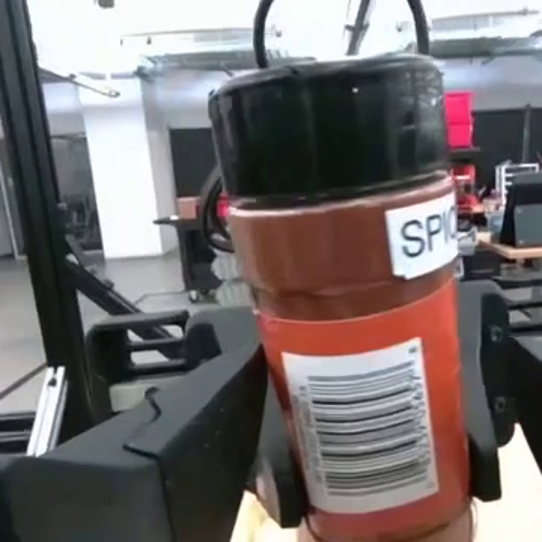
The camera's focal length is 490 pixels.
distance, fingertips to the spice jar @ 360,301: 3.2 centimeters
